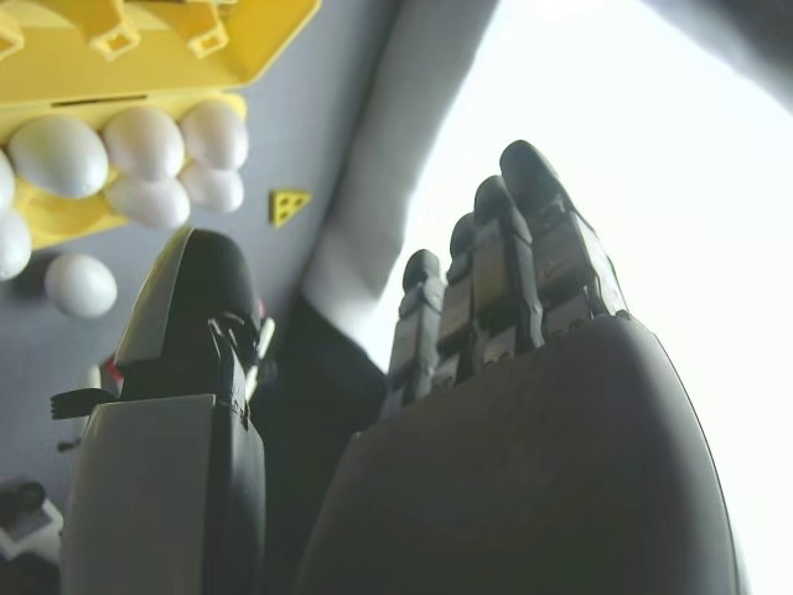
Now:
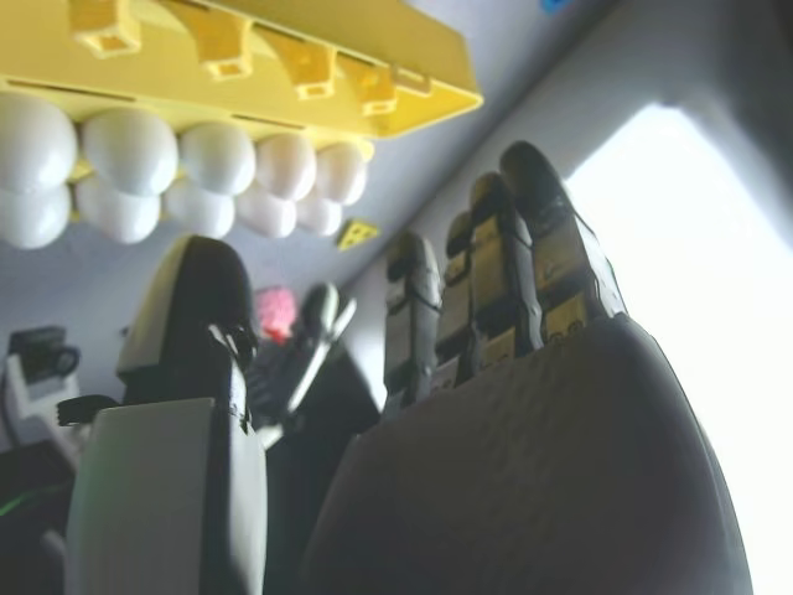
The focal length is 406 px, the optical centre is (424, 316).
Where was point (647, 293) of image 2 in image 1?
[592, 164]
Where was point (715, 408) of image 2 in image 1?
[697, 262]
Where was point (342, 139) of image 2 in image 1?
[201, 97]
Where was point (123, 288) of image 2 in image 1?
[64, 332]
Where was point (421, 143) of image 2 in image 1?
[308, 82]
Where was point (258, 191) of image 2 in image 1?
[133, 183]
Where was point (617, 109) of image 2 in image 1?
out of view
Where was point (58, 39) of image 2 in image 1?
out of view
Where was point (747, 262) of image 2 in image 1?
[682, 91]
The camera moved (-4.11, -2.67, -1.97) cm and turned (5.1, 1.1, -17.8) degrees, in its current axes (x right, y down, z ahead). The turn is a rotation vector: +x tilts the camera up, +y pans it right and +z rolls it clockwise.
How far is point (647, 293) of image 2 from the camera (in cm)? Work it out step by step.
Same point in image 1: (592, 164)
Lens distortion: small
Without the rotation = (592, 164) rotated by (-5.1, -1.1, 17.8) degrees = (611, 259)
Shift in x = 611 - 647 = -36 px
Pixels from centre = 611 - 424 = 187 px
Depth = (focal length · move right - pixels from centre · move ahead) / shift = (406 · (-4.11) - 187 · (-1.97)) / (-36) = (-1668.66 - (-368.39)) / (-36) = -1300.27 / (-36) = 36.1 cm
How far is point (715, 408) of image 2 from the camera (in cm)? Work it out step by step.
Same point in image 1: (697, 262)
Lens distortion: small
Without the rotation = (697, 262) rotated by (-5.1, -1.1, 17.8) degrees = (684, 382)
Shift in x = 684 - 715 = -31 px
Pixels from centre = 684 - 424 = 260 px
Depth = (focal length · move right - pixels from centre · move ahead) / shift = (406 · (-4.11) - 260 · (-1.97)) / (-31) = (-1668.66 - (-512.2)) / (-31) = -1156.46 / (-31) = 37.3 cm
